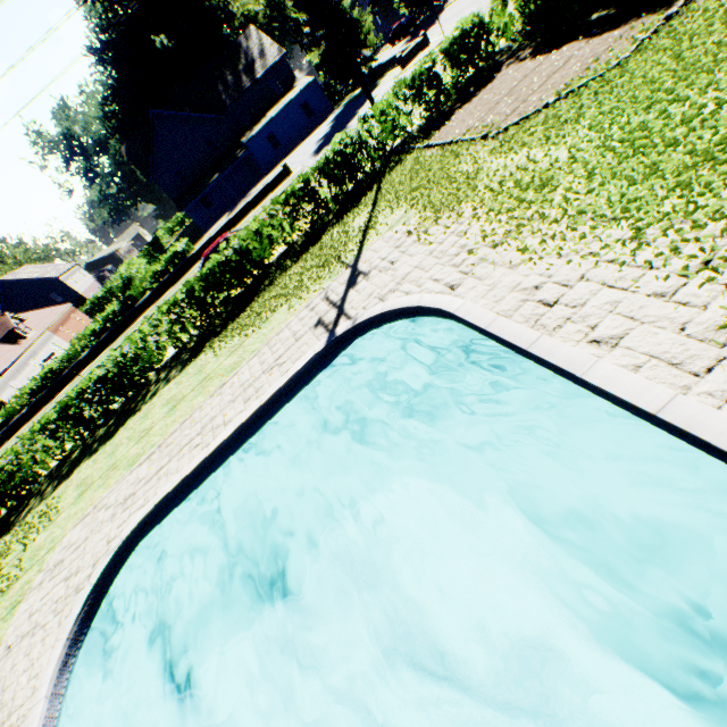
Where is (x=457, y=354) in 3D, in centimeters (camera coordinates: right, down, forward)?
(204, -19, 793)

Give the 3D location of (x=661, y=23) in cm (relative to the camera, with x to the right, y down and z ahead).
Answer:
(679, -774, 827)

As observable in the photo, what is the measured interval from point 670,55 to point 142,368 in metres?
18.0

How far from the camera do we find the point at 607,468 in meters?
6.00

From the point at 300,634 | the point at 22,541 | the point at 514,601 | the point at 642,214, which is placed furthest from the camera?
the point at 22,541

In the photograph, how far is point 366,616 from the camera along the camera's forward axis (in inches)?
270

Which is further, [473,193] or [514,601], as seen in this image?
[473,193]

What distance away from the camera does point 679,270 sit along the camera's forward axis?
4297 mm

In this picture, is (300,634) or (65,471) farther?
(65,471)

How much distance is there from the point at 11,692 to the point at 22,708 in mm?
838

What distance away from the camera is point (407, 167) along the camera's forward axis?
41.6ft

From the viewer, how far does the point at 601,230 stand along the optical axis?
18.1 ft

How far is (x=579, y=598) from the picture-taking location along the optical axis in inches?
203

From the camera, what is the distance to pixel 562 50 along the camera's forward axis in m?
11.1

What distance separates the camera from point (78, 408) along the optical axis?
555 inches

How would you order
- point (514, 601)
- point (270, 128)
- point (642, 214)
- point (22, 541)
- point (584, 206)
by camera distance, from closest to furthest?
point (642, 214), point (514, 601), point (584, 206), point (22, 541), point (270, 128)

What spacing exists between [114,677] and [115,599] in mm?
1389

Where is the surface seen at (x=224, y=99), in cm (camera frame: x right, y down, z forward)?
(-1566, -2972, 4091)

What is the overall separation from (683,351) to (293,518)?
29.6ft

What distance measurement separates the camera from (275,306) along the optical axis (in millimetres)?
11750

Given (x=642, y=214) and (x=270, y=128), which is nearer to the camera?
(x=642, y=214)

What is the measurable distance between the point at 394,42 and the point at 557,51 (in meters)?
46.7

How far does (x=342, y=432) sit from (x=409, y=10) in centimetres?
6012
